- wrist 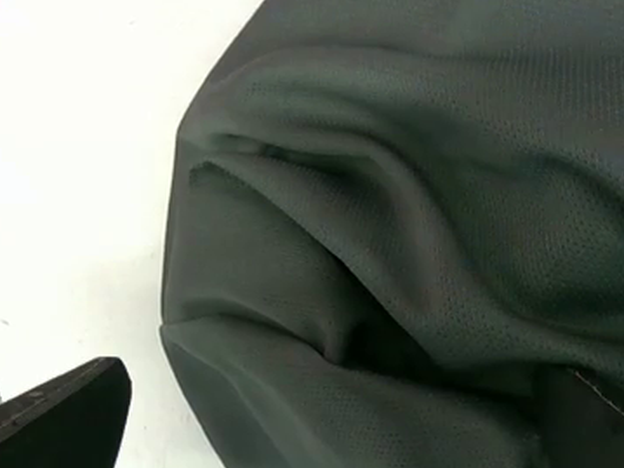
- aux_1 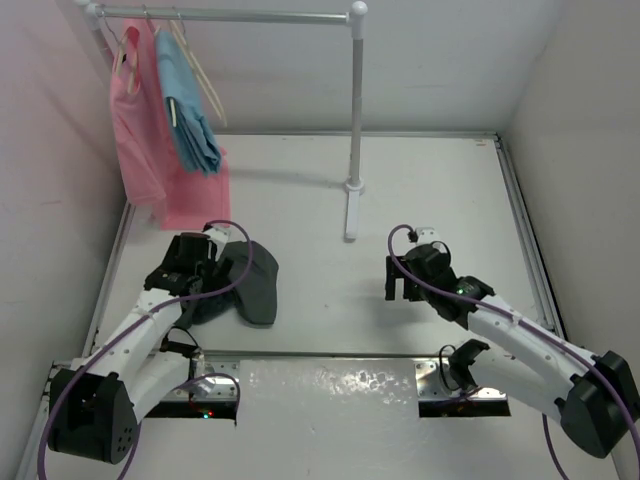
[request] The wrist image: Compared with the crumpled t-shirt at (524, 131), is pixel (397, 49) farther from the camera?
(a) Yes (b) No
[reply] (a) Yes
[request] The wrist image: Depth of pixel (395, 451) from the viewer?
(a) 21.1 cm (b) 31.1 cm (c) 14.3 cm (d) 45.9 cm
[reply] (c) 14.3 cm
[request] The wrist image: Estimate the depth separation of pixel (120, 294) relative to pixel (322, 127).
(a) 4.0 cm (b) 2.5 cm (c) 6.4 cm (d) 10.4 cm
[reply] (d) 10.4 cm
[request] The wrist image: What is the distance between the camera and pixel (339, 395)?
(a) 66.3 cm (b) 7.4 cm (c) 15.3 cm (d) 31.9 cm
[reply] (c) 15.3 cm
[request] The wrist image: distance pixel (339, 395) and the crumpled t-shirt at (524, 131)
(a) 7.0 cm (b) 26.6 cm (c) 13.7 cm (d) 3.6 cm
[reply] (a) 7.0 cm
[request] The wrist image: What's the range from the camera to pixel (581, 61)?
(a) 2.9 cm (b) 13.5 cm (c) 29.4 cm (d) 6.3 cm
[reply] (b) 13.5 cm
